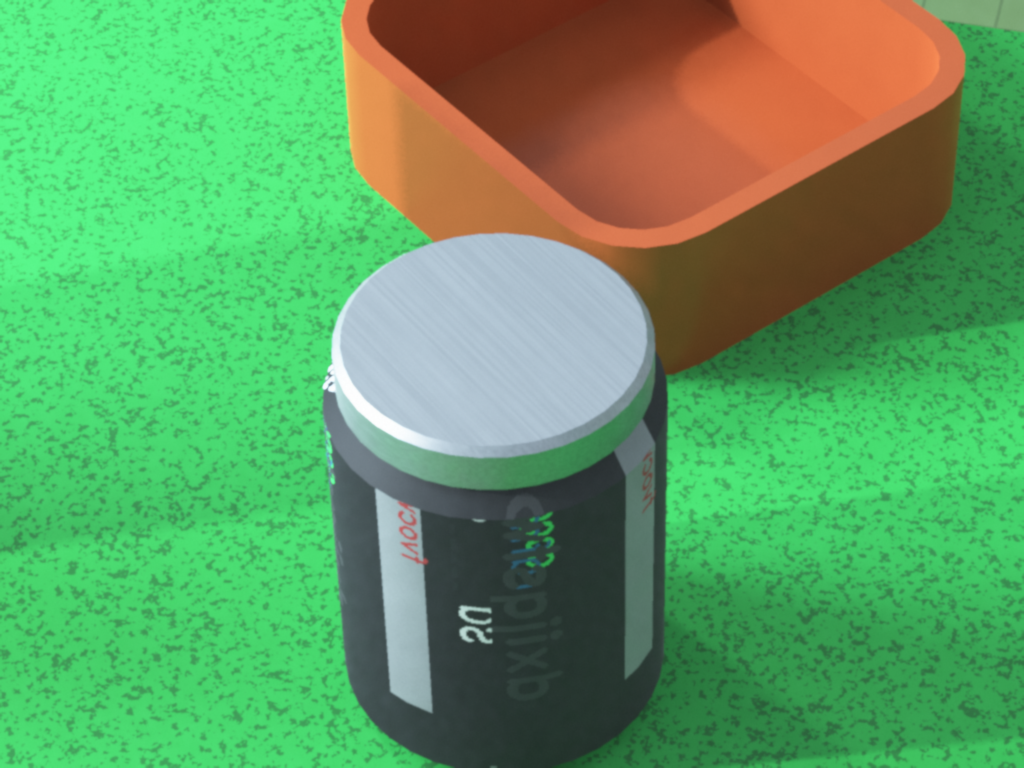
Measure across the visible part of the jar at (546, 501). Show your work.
Actual size: about 8.5 cm
Endpoints: (331, 501), (666, 501)
Size in the image = 666 - 331 = 335 px
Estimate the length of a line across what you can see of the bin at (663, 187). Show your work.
Actual size: about 18.1 cm
Endpoints: (372, 187), (952, 187)
Size in the image = 952 - 372 = 580 px
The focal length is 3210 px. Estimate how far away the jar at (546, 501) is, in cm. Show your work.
Distance = focal length * actual size / size in the image = 3210 * 8.5 / 335 = 81.4 cm
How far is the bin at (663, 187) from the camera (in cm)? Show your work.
Distance = focal length * actual size / size in the image = 3210 * 18.1 / 580 = 100.2 cm
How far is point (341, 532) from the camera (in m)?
0.815
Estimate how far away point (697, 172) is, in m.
1.015
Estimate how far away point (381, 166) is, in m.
1.005
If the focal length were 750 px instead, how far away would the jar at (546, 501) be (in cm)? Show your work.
Distance = focal length * actual size / size in the image = 750 * 8.5 / 335 = 19.0 cm
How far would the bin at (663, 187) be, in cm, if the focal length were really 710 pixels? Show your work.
Distance = focal length * actual size / size in the image = 710 * 18.1 / 580 = 22.2 cm
